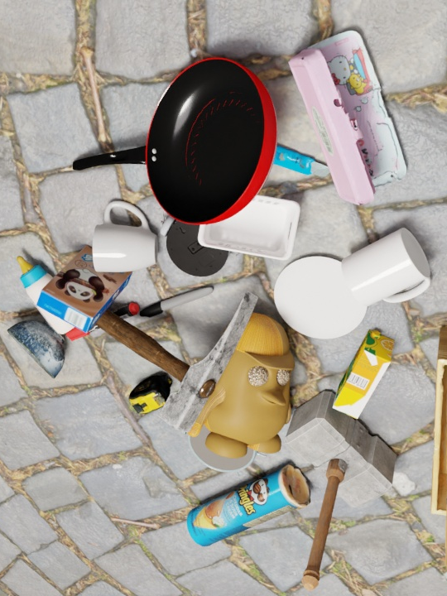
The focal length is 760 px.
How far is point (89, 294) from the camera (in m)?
1.130
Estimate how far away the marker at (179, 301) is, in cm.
119.2
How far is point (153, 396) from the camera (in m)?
1.240
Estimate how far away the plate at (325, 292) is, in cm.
110.4
